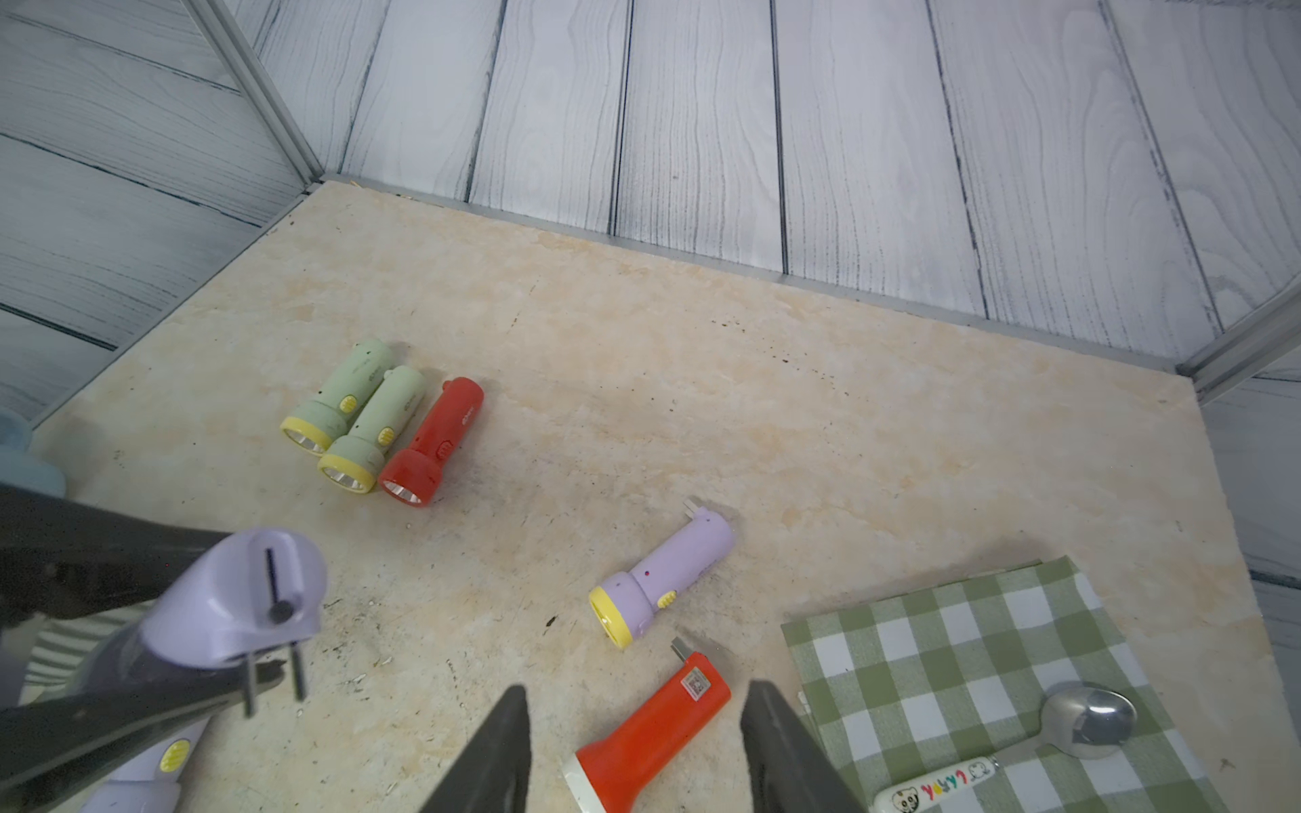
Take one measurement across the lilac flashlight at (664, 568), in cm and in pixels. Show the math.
Actual size ≈ 11.7 cm
Endpoints: (603, 626), (721, 516)
Size in pixels = √((721 − 603)² + (626 − 516)²) = 161 px
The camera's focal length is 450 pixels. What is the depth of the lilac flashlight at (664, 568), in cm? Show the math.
Distance from the camera = focal length × actual size ÷ size in pixels = 450 × 11.7 ÷ 161 = 32.7 cm
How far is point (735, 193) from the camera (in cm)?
50.7
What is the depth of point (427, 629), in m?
0.36
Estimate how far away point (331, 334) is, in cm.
51.7
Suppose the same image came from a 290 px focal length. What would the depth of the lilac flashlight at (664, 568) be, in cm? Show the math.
Distance from the camera = focal length × actual size ÷ size in pixels = 290 × 11.7 ÷ 161 = 21.1 cm
